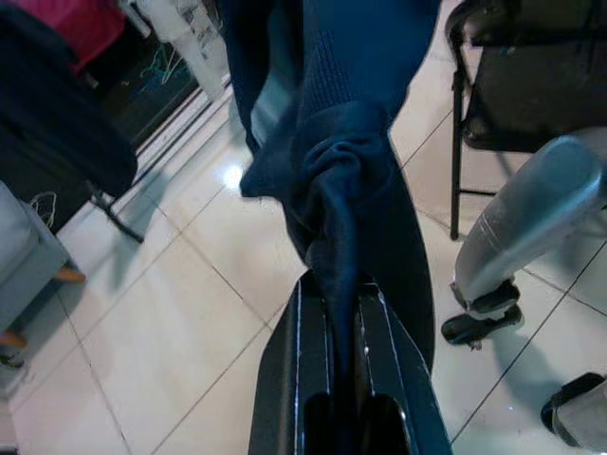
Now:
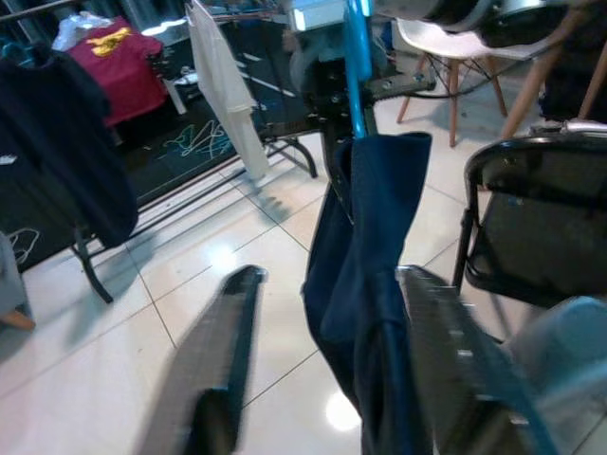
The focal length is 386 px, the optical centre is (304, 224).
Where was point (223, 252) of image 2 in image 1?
[232, 169]
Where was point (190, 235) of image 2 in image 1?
[195, 162]
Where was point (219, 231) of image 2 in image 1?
[221, 152]
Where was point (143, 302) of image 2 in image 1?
[172, 234]
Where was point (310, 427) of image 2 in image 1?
hidden
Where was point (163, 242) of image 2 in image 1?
[173, 174]
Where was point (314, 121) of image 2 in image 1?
moved
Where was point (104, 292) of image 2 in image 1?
[135, 233]
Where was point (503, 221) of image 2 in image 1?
[494, 75]
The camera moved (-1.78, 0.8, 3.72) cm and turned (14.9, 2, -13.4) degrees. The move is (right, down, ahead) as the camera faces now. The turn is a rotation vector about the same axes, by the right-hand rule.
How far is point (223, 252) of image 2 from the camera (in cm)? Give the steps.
Same point in image 1: (232, 169)
Lens distortion: small
Corrected for the turn = (232, 169) rotated by (-14.9, -2, 13.4) degrees = (222, 252)
Disparity in x = 222 − 223 = -1 px, too small to triangulate
Depth ≈ 138.8 cm
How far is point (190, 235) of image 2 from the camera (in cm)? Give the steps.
Same point in image 1: (195, 162)
Lens distortion: small
Corrected for the turn = (195, 162) rotated by (-14.9, -2, 13.4) degrees = (188, 237)
Disparity in x = 188 − 190 = -2 px, too small to triangulate
Depth ≈ 150.0 cm
